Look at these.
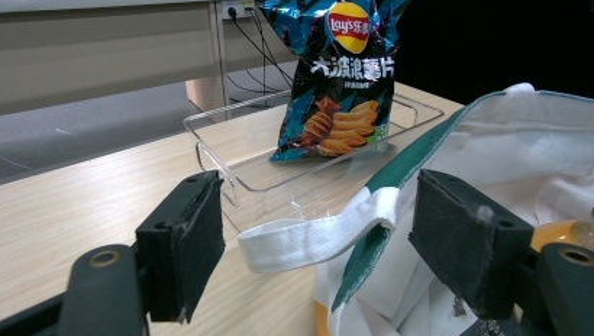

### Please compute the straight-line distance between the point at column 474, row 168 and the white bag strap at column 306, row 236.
19.0 centimeters

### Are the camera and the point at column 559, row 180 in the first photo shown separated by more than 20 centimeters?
yes

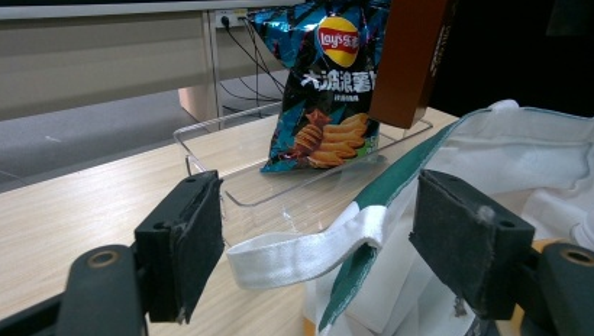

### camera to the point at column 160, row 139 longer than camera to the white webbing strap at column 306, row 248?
yes

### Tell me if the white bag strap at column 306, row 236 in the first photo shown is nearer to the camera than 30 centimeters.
yes

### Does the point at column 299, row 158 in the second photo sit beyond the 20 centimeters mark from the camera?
yes

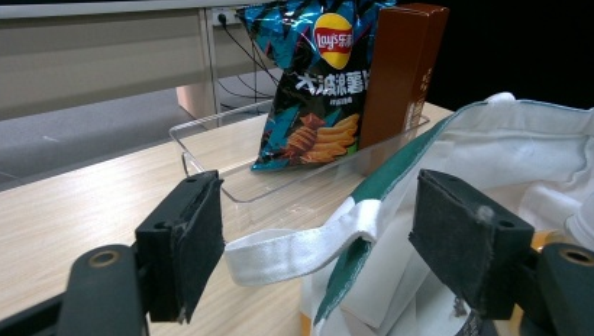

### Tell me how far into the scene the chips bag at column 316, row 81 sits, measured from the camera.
32.5 centimeters

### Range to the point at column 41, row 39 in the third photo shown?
107.6 centimeters

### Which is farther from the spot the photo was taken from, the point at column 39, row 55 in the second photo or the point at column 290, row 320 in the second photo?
the point at column 39, row 55 in the second photo

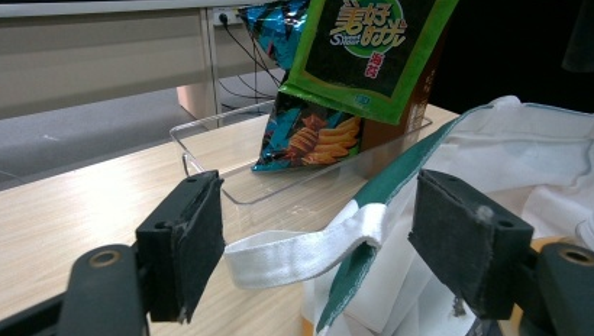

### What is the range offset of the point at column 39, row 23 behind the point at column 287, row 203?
77.6 centimeters

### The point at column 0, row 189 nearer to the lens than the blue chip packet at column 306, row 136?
no

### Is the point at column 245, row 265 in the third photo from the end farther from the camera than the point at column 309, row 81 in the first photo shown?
no

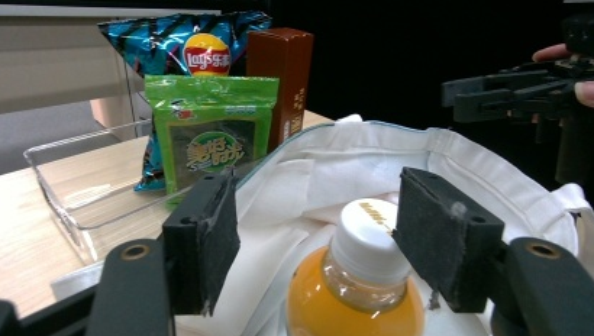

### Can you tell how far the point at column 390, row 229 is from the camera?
9.7 centimeters

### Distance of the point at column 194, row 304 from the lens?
7.3 centimeters

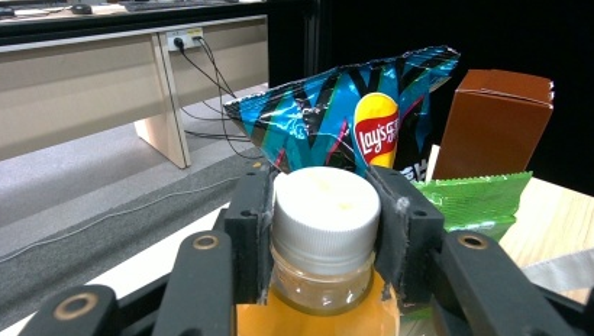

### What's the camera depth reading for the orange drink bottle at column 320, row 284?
7.3 centimeters

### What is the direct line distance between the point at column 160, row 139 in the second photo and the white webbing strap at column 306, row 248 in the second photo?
167.9 centimeters

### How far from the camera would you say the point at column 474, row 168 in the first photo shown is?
27.6 centimeters

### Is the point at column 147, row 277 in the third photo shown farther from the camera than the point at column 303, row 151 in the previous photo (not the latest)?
no

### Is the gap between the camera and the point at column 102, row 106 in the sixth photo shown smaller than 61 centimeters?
no

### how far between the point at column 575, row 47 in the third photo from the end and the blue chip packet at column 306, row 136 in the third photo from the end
24.0 centimeters

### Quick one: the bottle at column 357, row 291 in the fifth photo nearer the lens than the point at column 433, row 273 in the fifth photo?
no

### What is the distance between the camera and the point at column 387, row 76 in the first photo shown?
35.5 centimeters

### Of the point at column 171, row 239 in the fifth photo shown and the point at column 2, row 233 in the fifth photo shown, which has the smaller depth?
the point at column 171, row 239 in the fifth photo shown

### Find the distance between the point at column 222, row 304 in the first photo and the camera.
24.2 centimeters

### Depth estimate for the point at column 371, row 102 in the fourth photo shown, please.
29.1 centimeters

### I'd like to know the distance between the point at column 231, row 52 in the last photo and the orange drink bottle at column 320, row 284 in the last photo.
159.0 centimeters

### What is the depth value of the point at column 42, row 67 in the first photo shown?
111.0 centimeters

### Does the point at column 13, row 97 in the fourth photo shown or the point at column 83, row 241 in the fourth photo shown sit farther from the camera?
the point at column 13, row 97 in the fourth photo shown

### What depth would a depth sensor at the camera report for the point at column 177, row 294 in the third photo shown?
6.8 centimeters

